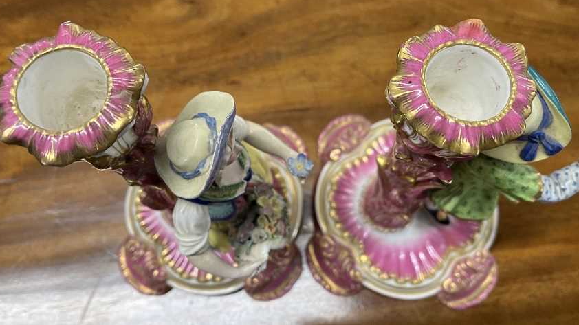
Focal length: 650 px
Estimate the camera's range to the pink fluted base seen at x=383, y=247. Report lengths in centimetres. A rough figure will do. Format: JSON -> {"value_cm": 42}
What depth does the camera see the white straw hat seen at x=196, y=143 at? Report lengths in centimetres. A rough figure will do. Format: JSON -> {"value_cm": 28}
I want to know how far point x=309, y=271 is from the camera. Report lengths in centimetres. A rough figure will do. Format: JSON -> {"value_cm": 42}
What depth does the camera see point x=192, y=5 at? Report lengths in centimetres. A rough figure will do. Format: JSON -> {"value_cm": 46}
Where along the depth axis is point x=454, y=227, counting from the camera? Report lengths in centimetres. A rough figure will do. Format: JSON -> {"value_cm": 42}
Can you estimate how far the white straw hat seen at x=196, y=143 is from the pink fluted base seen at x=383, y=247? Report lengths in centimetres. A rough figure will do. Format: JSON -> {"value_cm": 18}
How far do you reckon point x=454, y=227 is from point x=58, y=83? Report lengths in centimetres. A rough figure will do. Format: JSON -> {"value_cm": 26}
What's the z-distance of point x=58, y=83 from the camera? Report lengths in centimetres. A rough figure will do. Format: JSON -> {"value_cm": 27}
